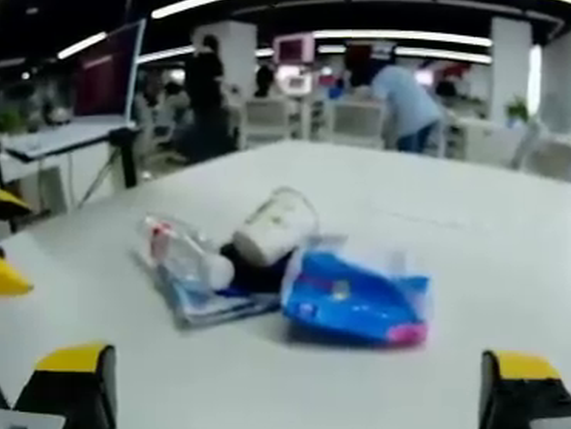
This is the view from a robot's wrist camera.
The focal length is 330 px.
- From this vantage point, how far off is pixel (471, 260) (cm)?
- 39.6 centimeters
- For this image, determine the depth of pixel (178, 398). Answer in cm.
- 21.0 centimeters
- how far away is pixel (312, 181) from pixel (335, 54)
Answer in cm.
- 519.6 centimeters
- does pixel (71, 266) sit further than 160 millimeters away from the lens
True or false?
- true
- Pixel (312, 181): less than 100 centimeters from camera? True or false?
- true
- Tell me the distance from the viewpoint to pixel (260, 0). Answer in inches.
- 185.6 inches
